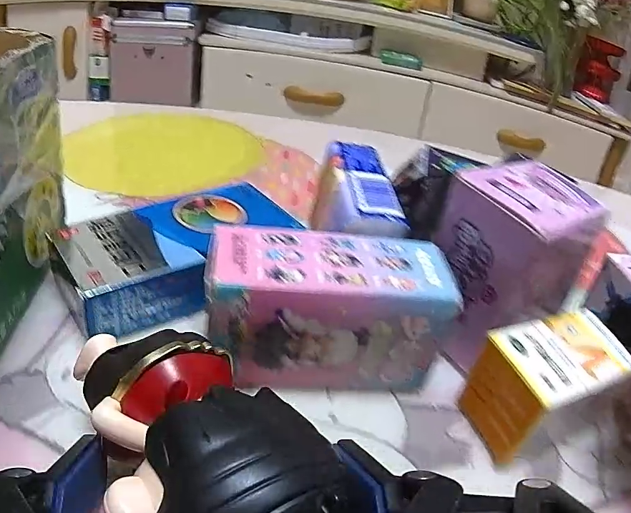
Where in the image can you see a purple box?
(520, 225)

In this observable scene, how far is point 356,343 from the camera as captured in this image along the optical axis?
180 millimetres

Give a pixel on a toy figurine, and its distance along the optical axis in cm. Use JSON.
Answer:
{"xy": [241, 483], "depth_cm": 9.8}

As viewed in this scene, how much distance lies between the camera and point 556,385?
162mm

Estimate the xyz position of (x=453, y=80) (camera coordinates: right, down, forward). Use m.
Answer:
(0.335, -0.417, 1.198)

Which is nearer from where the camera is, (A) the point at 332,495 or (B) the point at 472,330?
(A) the point at 332,495

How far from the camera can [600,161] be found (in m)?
1.208

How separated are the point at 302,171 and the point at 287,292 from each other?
19.8cm

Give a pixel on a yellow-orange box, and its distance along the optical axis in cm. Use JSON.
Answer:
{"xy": [549, 375], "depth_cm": 16.5}

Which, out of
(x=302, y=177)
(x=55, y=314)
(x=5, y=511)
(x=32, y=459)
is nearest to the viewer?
(x=5, y=511)

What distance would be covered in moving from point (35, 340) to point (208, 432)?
116mm

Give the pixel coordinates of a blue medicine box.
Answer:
(141,268)

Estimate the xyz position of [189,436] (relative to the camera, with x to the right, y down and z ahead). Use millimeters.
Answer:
(-26, 38, 106)

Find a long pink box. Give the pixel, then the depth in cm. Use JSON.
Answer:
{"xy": [327, 297], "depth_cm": 16.8}

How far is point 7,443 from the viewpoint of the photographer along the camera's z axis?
14.7 centimetres

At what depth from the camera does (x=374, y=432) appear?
0.179 metres

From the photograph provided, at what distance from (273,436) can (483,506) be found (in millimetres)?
47

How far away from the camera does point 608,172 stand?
1.213 metres

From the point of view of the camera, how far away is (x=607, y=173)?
121.5 centimetres

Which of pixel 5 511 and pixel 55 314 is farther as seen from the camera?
pixel 55 314

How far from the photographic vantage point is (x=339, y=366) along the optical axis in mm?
185

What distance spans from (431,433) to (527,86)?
1.238 metres
